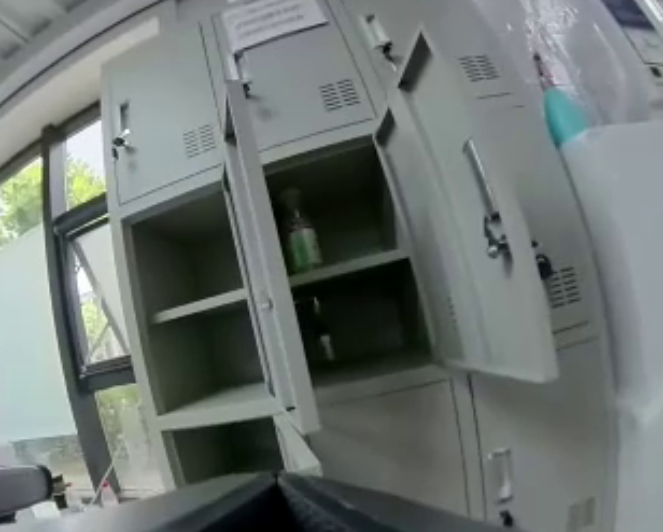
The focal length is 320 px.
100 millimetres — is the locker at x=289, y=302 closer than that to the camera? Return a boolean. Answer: false
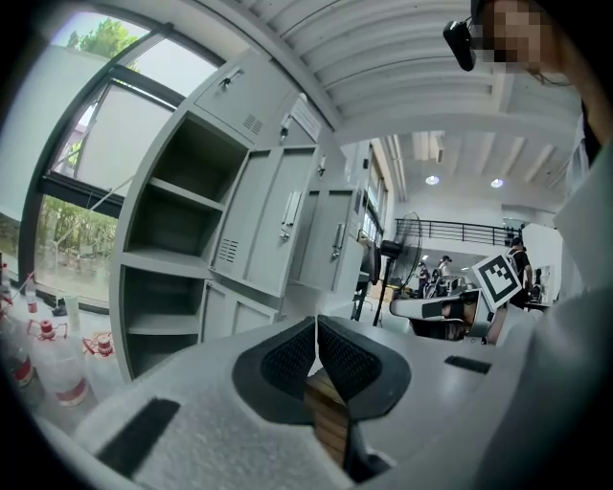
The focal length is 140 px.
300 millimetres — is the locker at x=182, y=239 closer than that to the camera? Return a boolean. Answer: false
